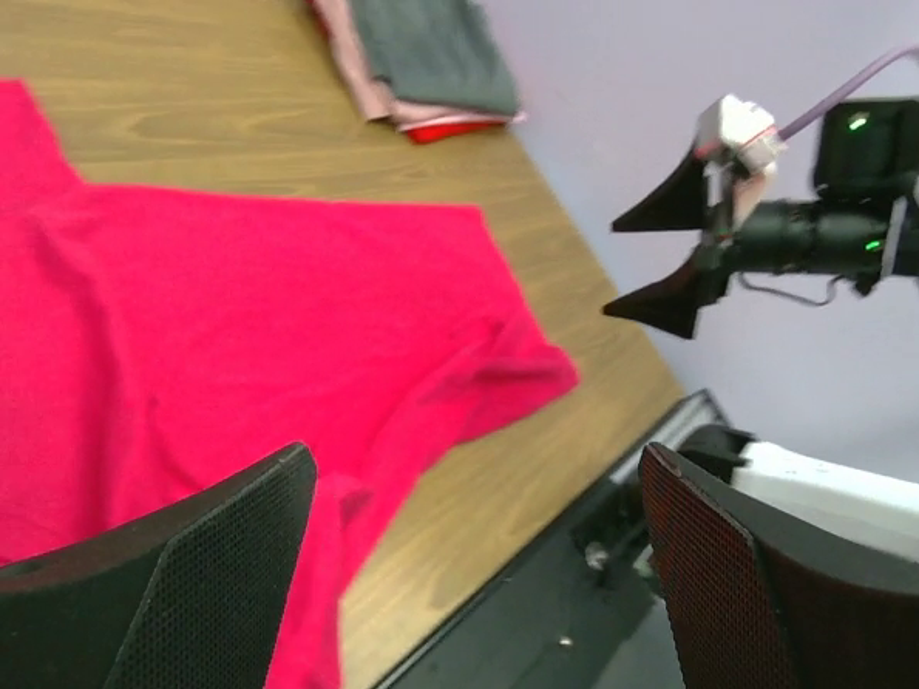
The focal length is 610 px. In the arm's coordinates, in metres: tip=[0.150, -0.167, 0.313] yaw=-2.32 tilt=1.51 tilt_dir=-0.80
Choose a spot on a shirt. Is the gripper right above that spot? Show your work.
Shirt: pixel (233, 308)
Where the gripper would land: (164, 653)
Gap right in the image ≈ -0.024 m, after correcting for the viewing angle (in raw pixels, the point is right of the landing spot)
Gap up in the image ≈ 0.249 m
Image right, in the arm's axes = (cos(yaw), sin(yaw)) = (cos(-2.32), sin(-2.32)) = (-0.681, -0.732)
Image up, in the arm's axes = (-sin(yaw), cos(yaw)) = (0.732, -0.681)
Move = gap right × image right + gap up × image up = -0.024 × (-0.681, -0.732) + 0.249 × (0.732, -0.681) = (0.199, -0.152) m
Target = tip + move = (0.150, -0.167) + (0.199, -0.152) = (0.349, -0.319) m
Length of the move = √(0.199² + (-0.152)²) = 0.250 m
Lined up (within 0.02 m)? 0.250 ≥ 0.02, so no
